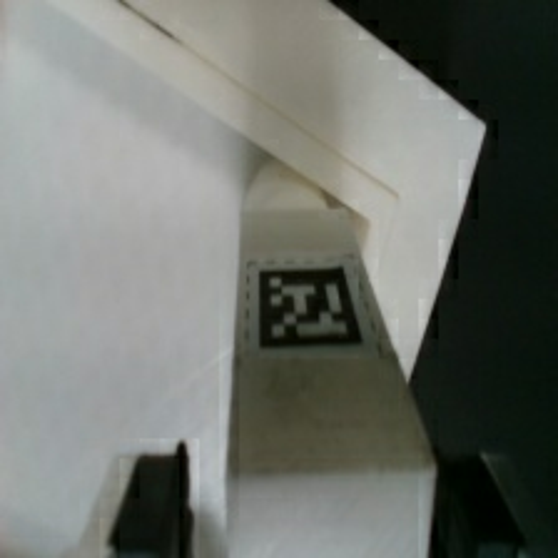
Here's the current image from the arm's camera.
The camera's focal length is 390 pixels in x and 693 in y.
Operator: Pixel (539, 58): less than 22 cm from camera?
Robot: yes
Operator: i need the depth for pixel (295, 337)
Measure in cm.
Robot: around 7.0 cm
Operator: Is the separation between pixel (160, 332) and the camera under 20 cm?
Robot: yes
Operator: What's the camera's distance to pixel (307, 357), in cm?
Robot: around 6.5 cm
Operator: Guess how far pixel (295, 374) is from the lens. Measure in cm.
Robot: around 6.3 cm
Operator: What's the depth to pixel (369, 359), in cm?
Robot: around 6.4 cm
Operator: How much distance separates the camera from pixel (267, 330), in cm?
Robot: around 7.7 cm
Operator: How far are pixel (295, 374) and pixel (307, 357) from each other, in cm?
Robot: around 0.3 cm
